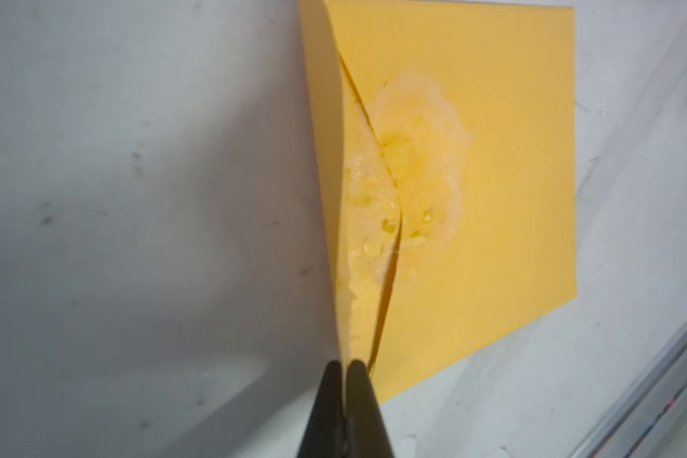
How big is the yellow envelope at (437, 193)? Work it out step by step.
Real size ≈ 11.4 cm
Edges: (436, 1), (438, 370)
Size in pixels = √((438 − 436)² + (370 − 1)²) = 369 px
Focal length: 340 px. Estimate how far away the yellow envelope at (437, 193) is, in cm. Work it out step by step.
Distance from the camera = focal length × real size / size in pixels = 340 × 11.4 / 369 = 10.5 cm
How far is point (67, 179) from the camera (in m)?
0.07
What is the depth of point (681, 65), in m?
0.17
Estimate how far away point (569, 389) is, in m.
0.16
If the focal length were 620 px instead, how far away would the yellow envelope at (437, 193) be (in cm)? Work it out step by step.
Distance from the camera = focal length × real size / size in pixels = 620 × 11.4 / 369 = 19.2 cm
